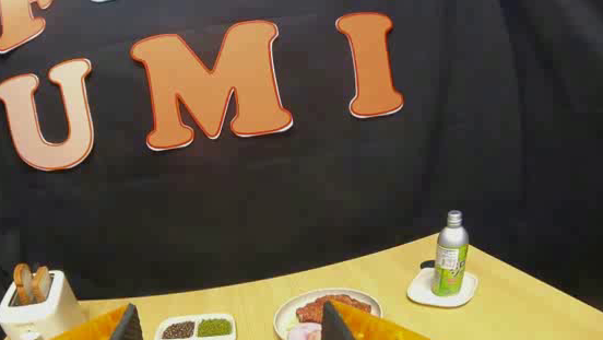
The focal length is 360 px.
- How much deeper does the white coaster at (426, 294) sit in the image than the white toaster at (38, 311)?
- 24.3 centimetres.
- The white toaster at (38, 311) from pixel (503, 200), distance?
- 124.9 centimetres.
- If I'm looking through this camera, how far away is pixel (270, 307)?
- 70.7 centimetres.
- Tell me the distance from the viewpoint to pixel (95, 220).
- 79.3 centimetres.
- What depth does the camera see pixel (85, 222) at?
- 78.8 centimetres.
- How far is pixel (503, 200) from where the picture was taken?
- 103.8 centimetres.
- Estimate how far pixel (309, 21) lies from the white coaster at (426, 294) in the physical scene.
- 75.9 centimetres.
